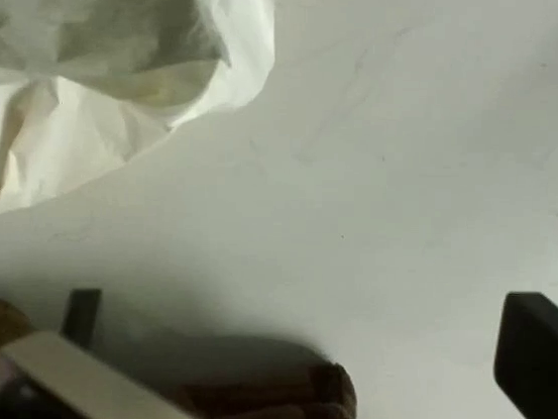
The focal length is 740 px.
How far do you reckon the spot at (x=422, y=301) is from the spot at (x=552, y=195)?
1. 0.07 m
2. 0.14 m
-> 1
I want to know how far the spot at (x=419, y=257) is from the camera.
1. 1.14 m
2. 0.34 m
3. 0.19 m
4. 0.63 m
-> 2
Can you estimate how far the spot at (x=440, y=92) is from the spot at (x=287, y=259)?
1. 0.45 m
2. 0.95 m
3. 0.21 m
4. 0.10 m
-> 4
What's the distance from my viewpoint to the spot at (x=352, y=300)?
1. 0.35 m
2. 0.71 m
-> 1
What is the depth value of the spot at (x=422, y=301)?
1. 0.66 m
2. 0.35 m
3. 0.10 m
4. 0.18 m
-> 2
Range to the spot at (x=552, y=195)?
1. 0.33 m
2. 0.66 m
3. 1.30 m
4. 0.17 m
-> 1
